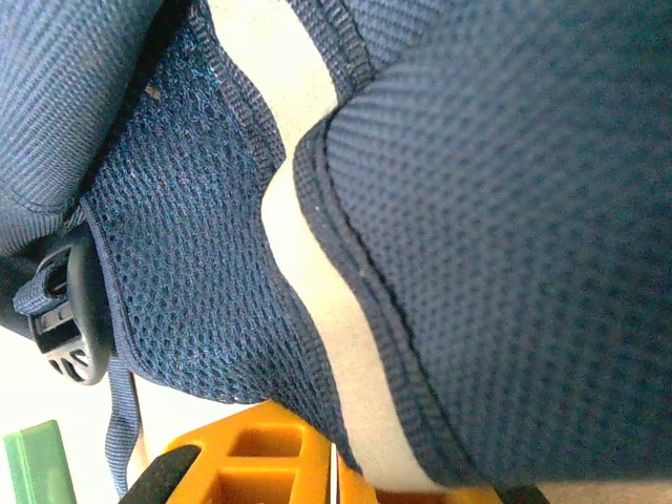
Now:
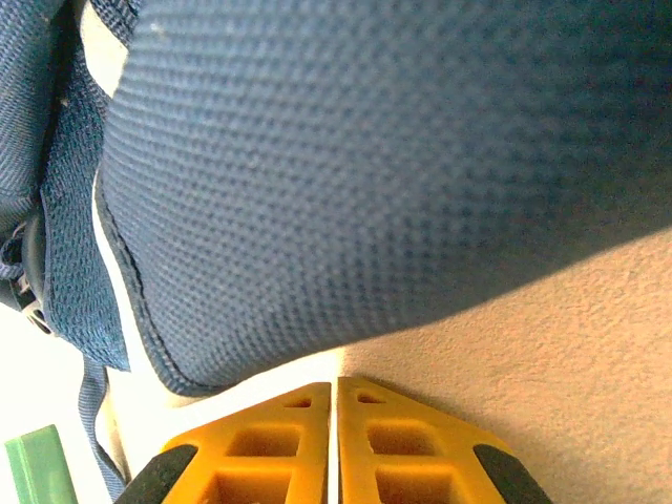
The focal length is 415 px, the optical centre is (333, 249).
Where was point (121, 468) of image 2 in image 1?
hidden
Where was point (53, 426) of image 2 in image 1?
[54, 421]
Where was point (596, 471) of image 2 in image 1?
out of view
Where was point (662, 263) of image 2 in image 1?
out of view
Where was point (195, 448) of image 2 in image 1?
on the gripper
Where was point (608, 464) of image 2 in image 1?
out of view
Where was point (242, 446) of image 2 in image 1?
on the gripper
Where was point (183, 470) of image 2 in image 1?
on the gripper
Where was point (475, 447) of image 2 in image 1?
on the gripper
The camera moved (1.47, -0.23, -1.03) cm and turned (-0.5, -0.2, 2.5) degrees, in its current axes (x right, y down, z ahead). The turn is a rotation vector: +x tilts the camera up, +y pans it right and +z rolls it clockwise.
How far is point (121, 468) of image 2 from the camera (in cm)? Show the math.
In image 1: hidden, so can't triangulate
Estimated depth ≈ 19.8 cm
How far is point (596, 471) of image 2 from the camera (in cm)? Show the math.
In image 1: out of view, so can't triangulate
Estimated depth ≈ 6.2 cm
